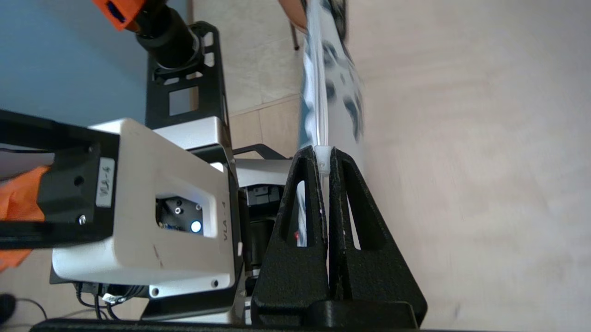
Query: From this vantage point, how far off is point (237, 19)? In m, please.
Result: Approx. 1.61 m
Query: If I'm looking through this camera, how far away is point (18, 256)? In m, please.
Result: Approx. 1.54 m
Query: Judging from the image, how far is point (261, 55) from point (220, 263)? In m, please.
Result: Approx. 1.26 m
